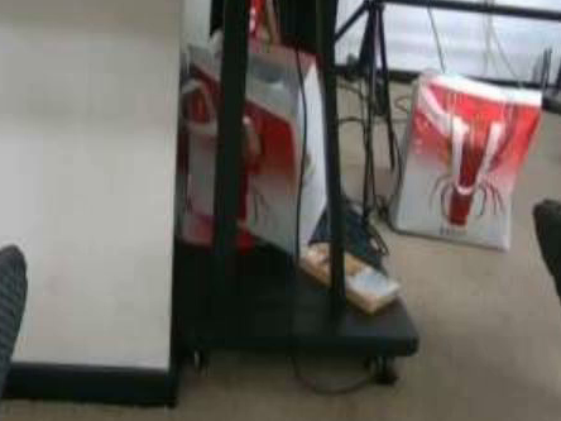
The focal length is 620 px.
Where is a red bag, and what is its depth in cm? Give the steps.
Position in the image: (465, 159)
Edges: (402, 147), (519, 171)
Size in the image = √((519 - 402)² + (171 - 147)²) = 119 px
Actual size ≈ 27.1 cm
Distance = focal length × actual size / size in the image = 620 × 27.1 / 119 = 141.2 cm
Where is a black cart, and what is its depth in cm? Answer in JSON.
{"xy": [234, 109], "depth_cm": 95.8}
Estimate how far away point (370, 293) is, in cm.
108.5
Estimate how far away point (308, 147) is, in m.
1.025
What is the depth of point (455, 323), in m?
1.231
